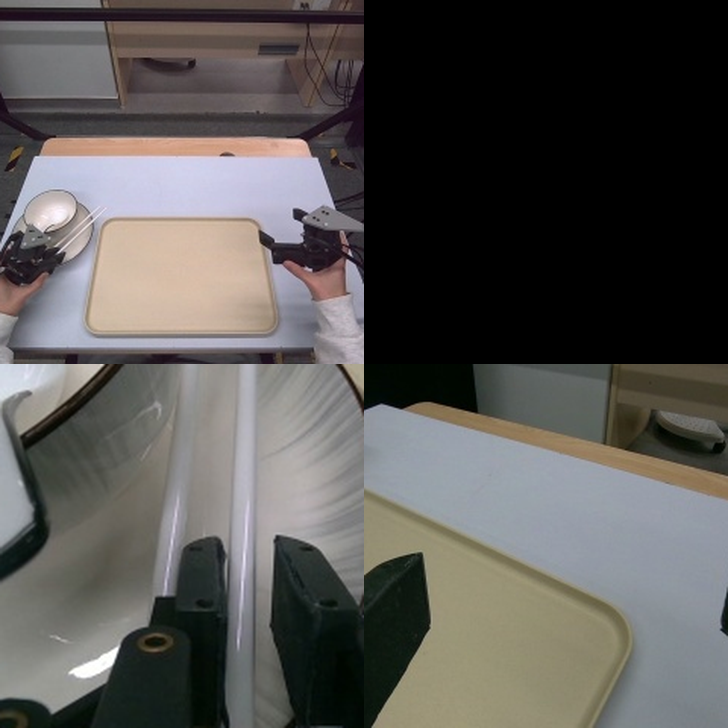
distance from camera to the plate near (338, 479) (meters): 0.120
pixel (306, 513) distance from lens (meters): 0.127
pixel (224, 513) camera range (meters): 0.132
